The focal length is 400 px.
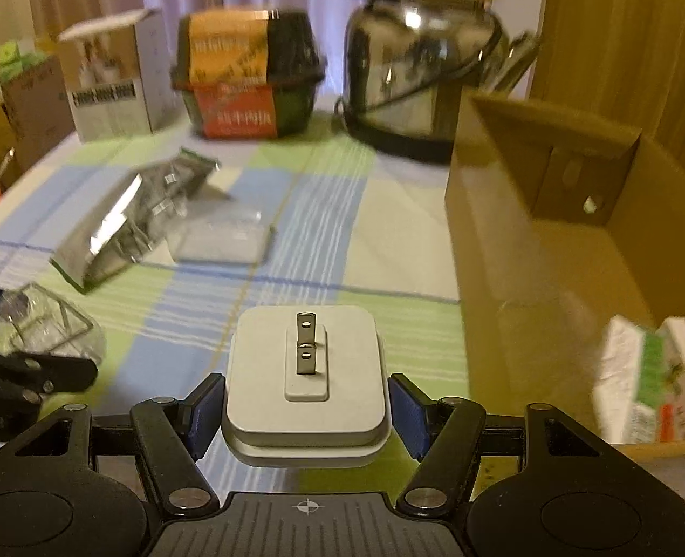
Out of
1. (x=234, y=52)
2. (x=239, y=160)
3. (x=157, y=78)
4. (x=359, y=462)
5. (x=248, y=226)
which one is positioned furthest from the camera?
(x=157, y=78)

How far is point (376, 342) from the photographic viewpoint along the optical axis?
13.1cm

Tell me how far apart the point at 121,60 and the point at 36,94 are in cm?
84.0

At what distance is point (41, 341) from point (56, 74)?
1374 millimetres

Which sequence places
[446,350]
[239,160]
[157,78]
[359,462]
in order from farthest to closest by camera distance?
[157,78]
[239,160]
[446,350]
[359,462]

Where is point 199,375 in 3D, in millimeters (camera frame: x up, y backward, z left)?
(-66, -259, 97)

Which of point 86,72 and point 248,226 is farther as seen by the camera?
point 86,72

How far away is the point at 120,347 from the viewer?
0.269 m

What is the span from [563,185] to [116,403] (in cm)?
45.4

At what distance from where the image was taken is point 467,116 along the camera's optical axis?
312 mm

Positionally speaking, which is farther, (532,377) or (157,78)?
(157,78)

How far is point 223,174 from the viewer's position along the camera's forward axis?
44.8 cm

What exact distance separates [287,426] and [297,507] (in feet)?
0.182

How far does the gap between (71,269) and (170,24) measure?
54.79 inches

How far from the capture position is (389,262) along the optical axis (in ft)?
1.150

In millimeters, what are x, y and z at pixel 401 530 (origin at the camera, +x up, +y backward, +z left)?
(-37, -51, -9)

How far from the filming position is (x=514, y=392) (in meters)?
0.175

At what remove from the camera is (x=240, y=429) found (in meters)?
0.109

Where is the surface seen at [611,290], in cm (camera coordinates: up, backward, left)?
(-1.0, -33.5, -26.8)

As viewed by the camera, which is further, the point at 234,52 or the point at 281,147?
the point at 281,147

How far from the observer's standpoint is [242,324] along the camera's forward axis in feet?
0.445

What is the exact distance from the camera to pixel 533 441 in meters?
0.072

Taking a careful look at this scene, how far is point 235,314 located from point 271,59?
31.0 cm
